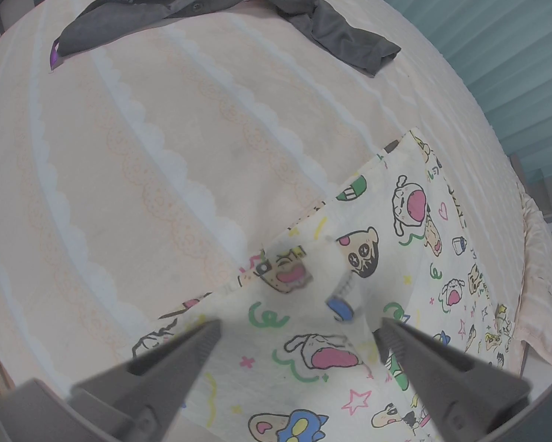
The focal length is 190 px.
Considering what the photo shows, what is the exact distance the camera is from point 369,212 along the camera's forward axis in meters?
0.134

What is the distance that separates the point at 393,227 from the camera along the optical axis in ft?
0.454

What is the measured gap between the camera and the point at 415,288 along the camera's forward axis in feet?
0.458

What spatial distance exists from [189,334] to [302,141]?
0.143m

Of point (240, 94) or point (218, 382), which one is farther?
point (240, 94)

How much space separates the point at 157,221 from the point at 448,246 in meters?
0.278

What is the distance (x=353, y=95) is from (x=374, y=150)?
72 millimetres

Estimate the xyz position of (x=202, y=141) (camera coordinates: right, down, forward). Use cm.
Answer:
(-5.0, -5.3, 12.3)

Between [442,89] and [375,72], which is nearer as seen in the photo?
[375,72]

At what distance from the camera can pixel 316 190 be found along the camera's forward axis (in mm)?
136

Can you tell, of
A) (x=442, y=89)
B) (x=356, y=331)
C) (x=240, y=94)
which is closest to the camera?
(x=356, y=331)

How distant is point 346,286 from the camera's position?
115 mm

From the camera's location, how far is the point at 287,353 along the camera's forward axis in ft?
0.316

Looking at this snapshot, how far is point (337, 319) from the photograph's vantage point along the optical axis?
107 mm

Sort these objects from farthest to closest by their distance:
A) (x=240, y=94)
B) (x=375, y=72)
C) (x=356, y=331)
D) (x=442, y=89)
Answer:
(x=442, y=89) → (x=375, y=72) → (x=240, y=94) → (x=356, y=331)

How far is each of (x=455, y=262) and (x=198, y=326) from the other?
0.266 meters

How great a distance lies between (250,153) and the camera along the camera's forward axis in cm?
13.0

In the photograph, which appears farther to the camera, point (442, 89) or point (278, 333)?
point (442, 89)

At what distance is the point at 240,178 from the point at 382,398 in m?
0.202

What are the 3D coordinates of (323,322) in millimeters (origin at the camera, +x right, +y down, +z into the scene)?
(28, 61, 104)

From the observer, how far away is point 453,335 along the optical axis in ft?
0.478

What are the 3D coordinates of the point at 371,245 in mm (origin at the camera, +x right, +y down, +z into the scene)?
(69, 18, 128)

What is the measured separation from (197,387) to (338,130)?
21.2 cm
